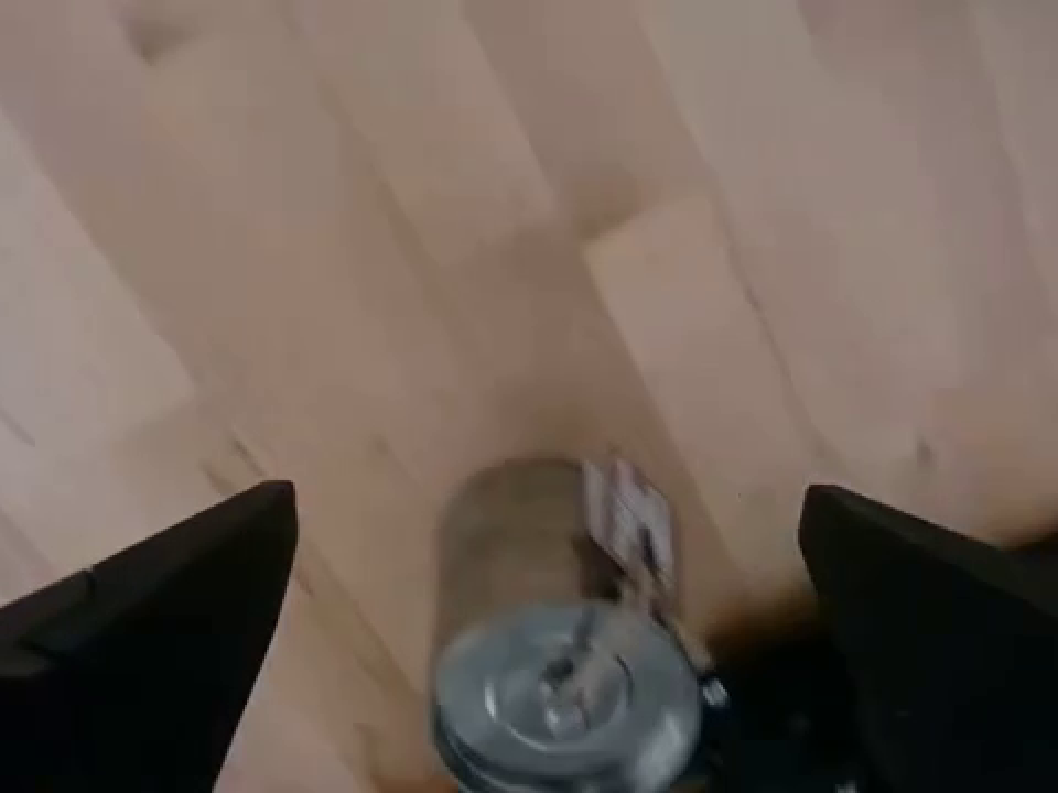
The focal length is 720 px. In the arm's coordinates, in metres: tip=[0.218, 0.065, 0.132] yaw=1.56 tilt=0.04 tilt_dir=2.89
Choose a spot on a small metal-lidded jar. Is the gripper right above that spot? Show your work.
Small metal-lidded jar: at (558, 648)
Spot straight below the gripper: (518, 315)
Error right in the picture ≈ 0.009 m
Error up in the picture ≈ -0.073 m
Picture right, in the arm's axes = (cos(yaw), sin(yaw)) = (cos(1.56), sin(1.56)) = (0.011, 1.000)
Picture up, in the arm's axes = (-sin(yaw), cos(yaw)) = (-1.000, 0.011)
Move = error right * picture right + error up * picture up = 0.009 * (0.011, 1.000) + (-0.073) * (-1.000, 0.011) = (0.073, 0.008) m
Target = tip + move = (0.218, 0.065) + (0.073, 0.008) = (0.291, 0.073) m
Length of the move = sqrt(0.073^2 + 0.008^2) = 0.073 m
Lined up (within 0.02 m)? 0.073 >= 0.02, so no
